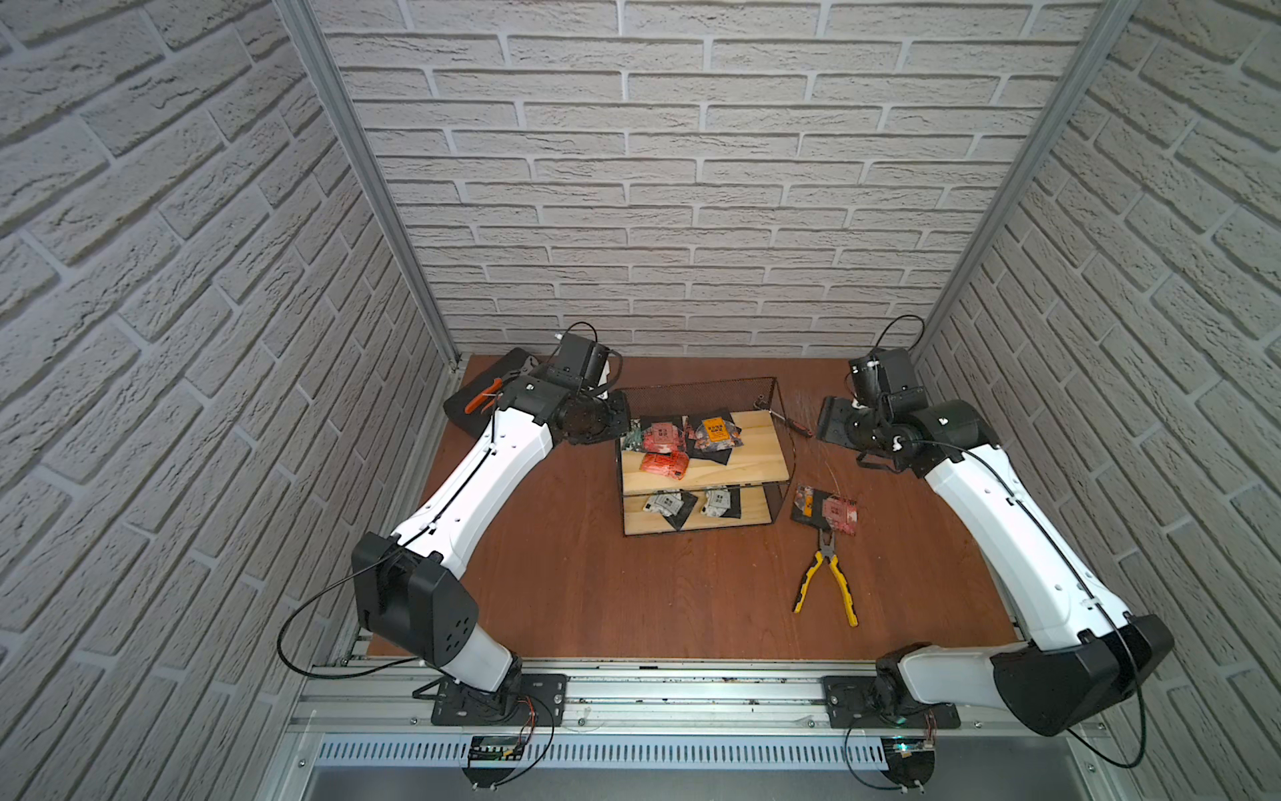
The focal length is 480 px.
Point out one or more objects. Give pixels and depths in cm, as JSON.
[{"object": "yellow black pliers", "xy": [826, 537], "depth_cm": 92.3}]
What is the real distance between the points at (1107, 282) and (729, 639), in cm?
80.5
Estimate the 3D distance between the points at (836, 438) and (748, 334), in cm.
58.3
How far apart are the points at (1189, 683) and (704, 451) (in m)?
0.69
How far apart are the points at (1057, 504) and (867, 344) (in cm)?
55.0
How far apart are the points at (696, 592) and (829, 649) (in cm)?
23.9
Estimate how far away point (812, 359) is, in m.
1.24
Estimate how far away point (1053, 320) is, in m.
0.83
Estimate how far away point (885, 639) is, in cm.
82.8
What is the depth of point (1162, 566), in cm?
64.7
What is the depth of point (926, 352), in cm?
120.7
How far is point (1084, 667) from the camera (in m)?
0.38
